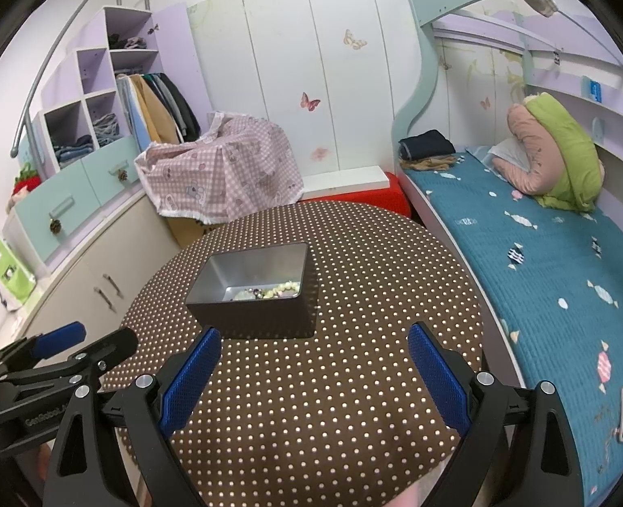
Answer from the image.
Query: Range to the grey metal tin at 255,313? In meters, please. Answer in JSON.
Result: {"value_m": 0.256}
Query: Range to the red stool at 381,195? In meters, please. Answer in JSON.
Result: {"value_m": 1.375}
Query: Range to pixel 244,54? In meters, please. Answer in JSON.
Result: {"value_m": 1.177}
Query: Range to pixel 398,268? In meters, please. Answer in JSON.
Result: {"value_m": 0.337}
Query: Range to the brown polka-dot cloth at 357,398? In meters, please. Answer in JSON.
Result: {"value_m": 0.206}
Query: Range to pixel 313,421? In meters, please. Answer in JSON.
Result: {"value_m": 0.196}
